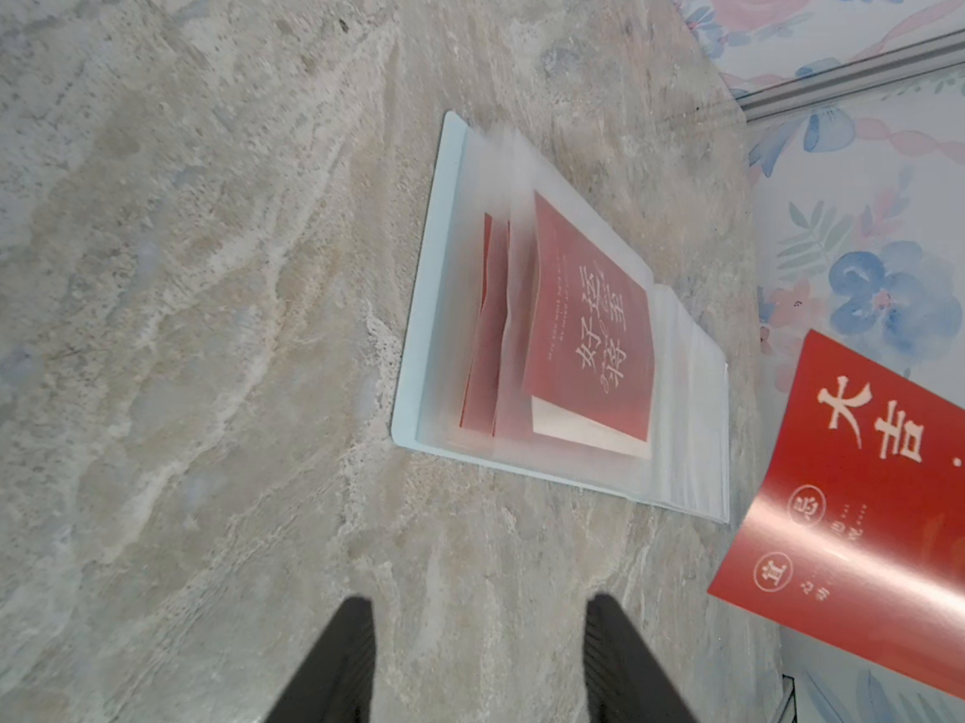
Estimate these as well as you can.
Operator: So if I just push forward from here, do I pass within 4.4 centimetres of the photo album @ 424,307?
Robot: Yes.
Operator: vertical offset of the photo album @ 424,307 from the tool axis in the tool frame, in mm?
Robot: Go 23 millimetres down.
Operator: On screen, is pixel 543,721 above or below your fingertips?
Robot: Pixel 543,721 appears below the fingertips in the picture.
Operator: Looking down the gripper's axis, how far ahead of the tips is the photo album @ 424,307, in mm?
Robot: Roughly 148 millimetres ahead of the tips.
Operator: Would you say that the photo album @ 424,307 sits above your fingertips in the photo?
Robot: Yes.
